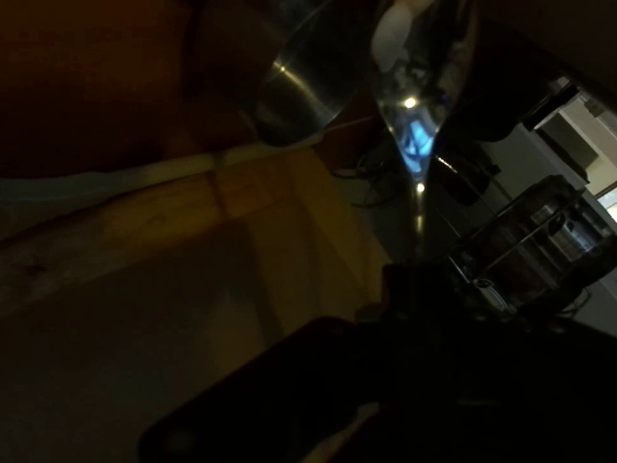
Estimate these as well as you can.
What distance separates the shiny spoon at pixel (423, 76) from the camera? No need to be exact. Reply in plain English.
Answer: Its depth is about 138 mm.
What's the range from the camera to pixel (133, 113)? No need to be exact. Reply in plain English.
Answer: Maybe 242 mm.
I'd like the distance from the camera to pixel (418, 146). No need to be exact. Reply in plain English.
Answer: 144 mm.
